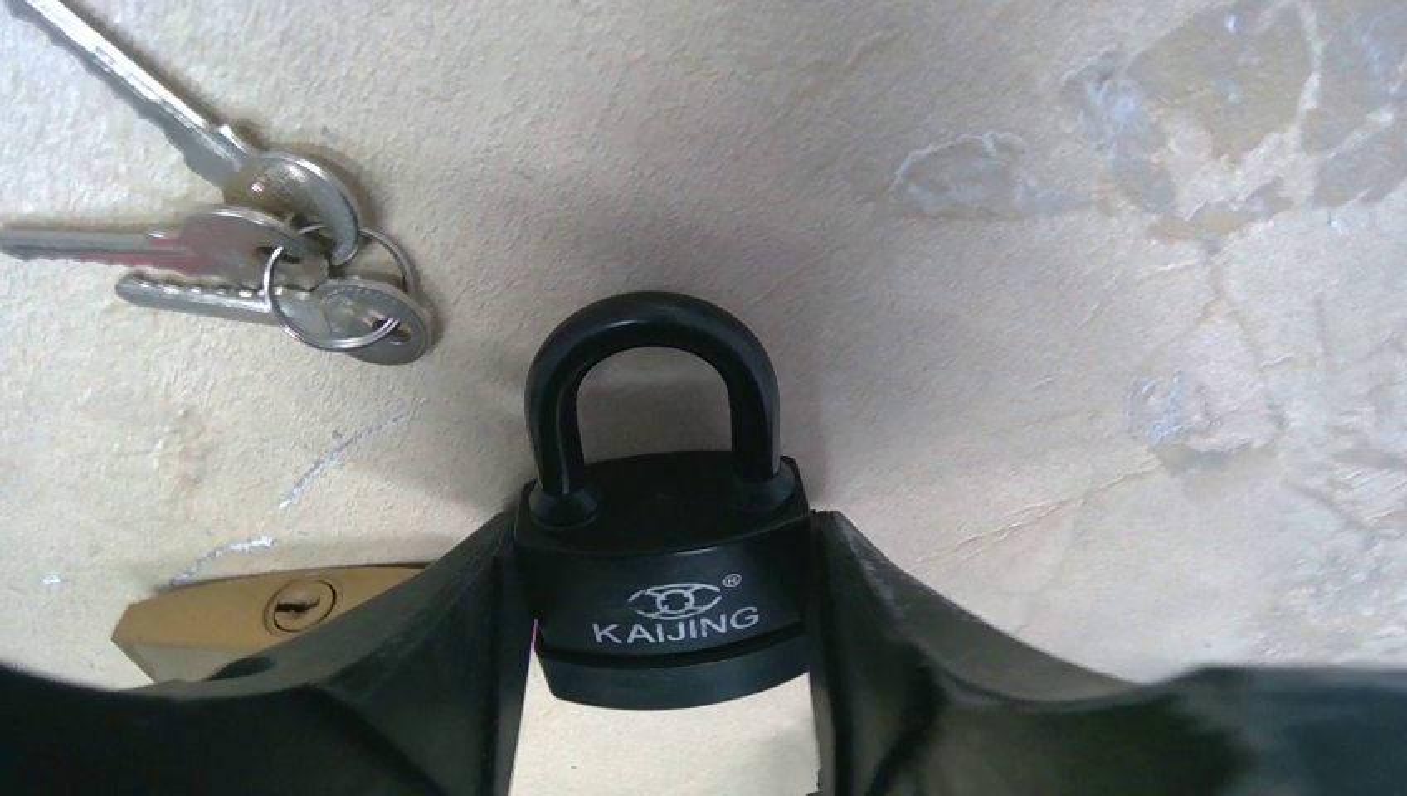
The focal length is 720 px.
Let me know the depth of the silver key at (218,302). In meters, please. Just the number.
0.106

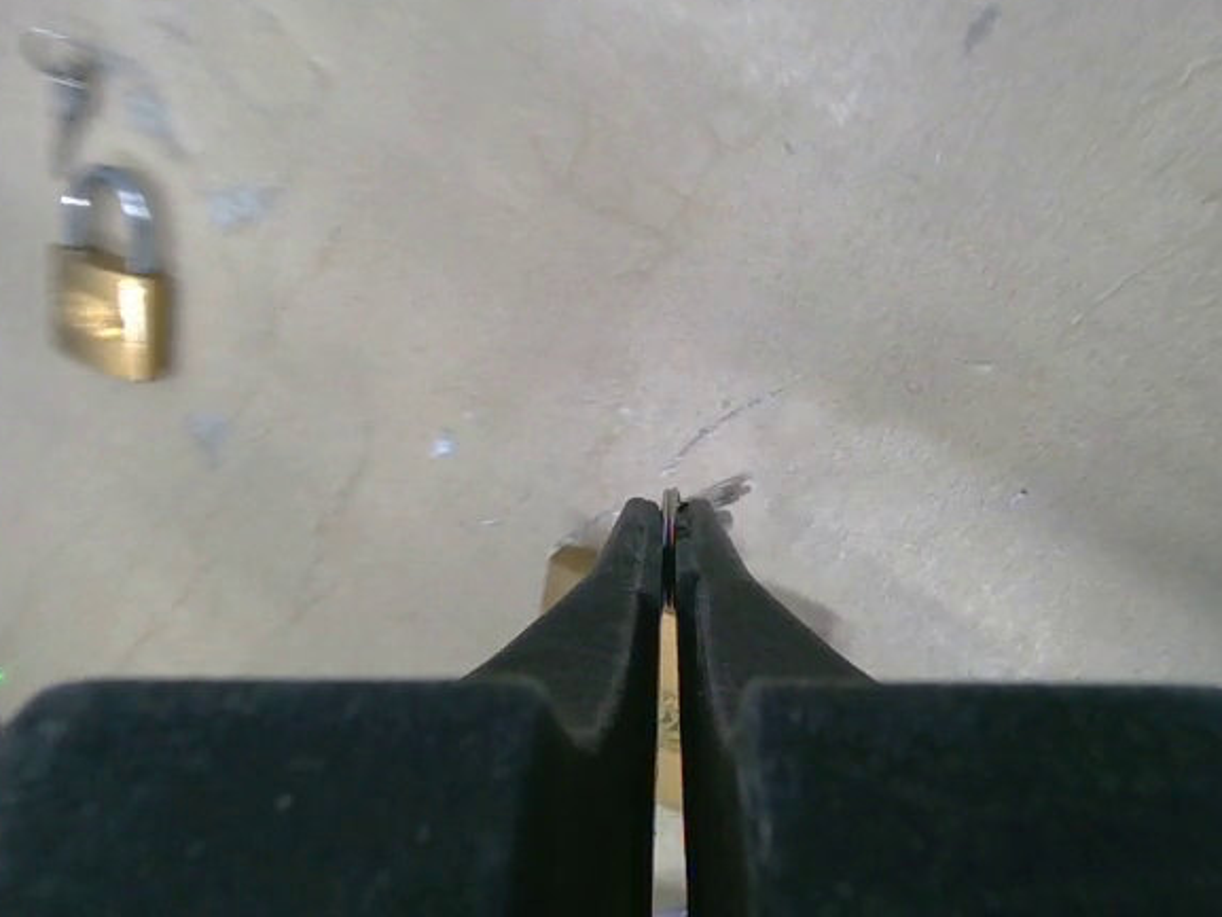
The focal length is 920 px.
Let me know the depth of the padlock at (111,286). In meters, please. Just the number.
0.255

